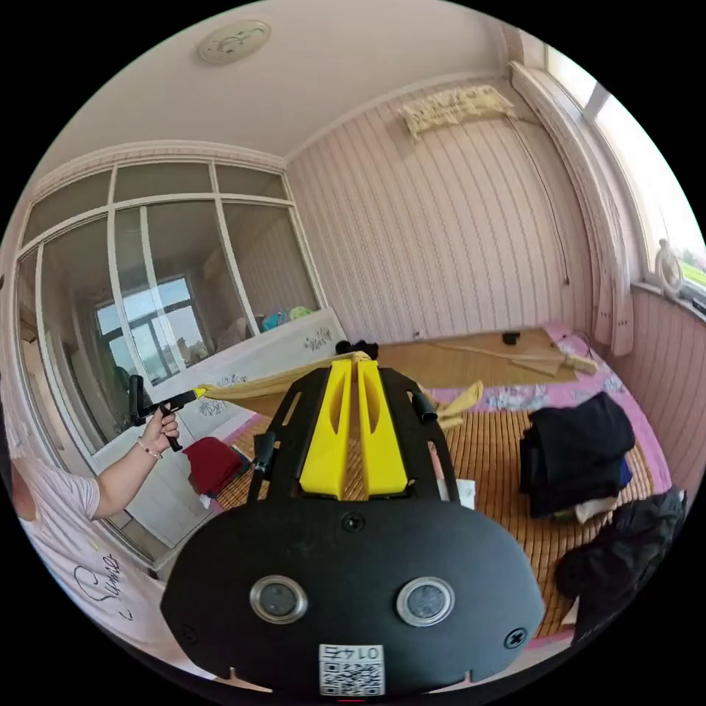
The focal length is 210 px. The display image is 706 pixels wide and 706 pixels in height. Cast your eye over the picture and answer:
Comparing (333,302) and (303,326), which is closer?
(303,326)

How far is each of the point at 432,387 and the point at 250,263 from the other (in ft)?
5.67

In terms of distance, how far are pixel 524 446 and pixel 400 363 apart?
109.8 centimetres

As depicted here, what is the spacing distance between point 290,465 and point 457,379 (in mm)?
1107

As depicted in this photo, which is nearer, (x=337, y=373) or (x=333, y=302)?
(x=337, y=373)

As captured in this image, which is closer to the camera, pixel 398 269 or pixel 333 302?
pixel 398 269

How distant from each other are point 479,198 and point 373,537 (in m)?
1.86

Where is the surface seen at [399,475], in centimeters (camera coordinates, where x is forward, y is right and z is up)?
(6.0, 1.5, -3.7)

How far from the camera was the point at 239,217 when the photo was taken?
1.41m

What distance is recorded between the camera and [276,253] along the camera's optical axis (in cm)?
177.1

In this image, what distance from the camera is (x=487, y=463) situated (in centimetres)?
50.8

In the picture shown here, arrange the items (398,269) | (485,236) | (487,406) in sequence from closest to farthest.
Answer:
(487,406) < (485,236) < (398,269)

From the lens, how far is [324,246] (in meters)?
1.88

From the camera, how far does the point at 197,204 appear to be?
41.79 inches

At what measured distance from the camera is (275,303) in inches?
70.52

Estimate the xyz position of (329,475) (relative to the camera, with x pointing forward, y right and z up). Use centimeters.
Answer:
(6.1, -0.8, -3.7)

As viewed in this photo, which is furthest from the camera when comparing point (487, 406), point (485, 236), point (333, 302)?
point (333, 302)

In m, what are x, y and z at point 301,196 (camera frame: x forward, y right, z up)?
(1.730, -0.547, 1.720)

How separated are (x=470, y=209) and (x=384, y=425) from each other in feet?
5.89

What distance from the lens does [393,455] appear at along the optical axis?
6.6cm

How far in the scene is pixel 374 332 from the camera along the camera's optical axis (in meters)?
2.03

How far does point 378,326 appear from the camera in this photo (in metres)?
1.98

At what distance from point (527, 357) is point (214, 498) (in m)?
1.74
